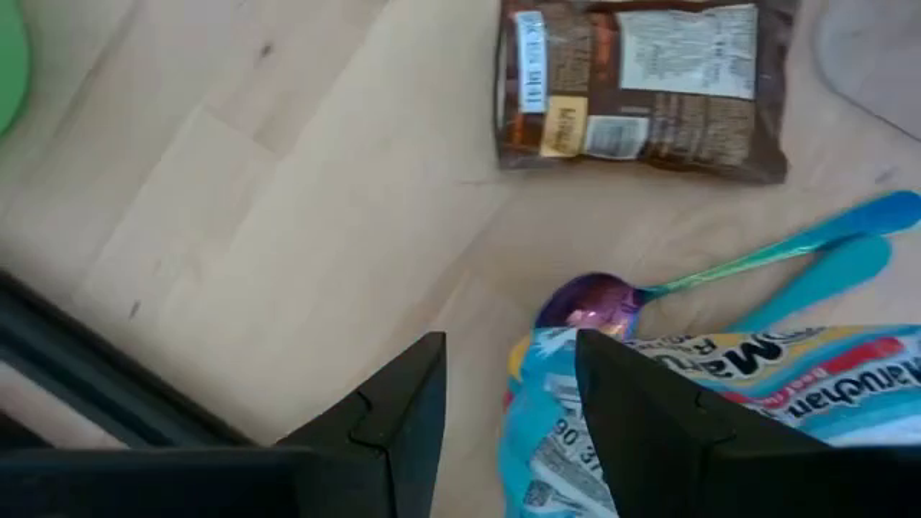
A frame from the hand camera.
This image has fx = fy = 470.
**Is the teal handle located at x=852, y=264 sitting left or right of the fingertips?
(a) left
(b) right**
b

**Find the distance between the teal handle located at x=852, y=264 and the camera.
(a) 18.2 cm
(b) 27.2 cm**
a

